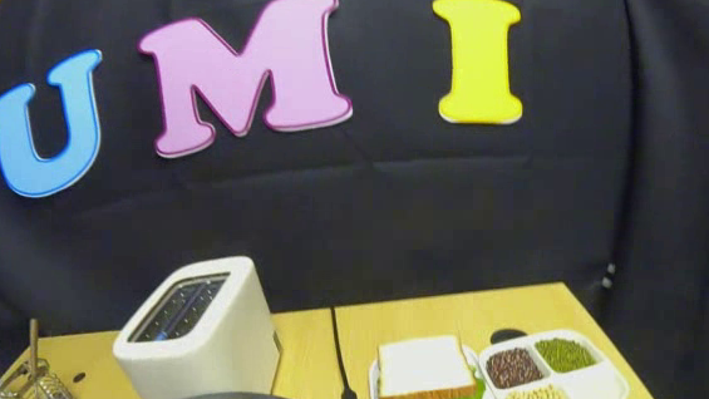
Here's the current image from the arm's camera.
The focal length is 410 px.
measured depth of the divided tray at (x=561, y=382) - 36.4 centimetres.
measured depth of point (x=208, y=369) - 33.9 centimetres.
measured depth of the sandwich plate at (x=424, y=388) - 36.5 centimetres.
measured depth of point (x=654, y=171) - 70.7 centimetres.
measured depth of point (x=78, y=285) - 76.8 centimetres.
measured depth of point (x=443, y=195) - 76.7 centimetres.
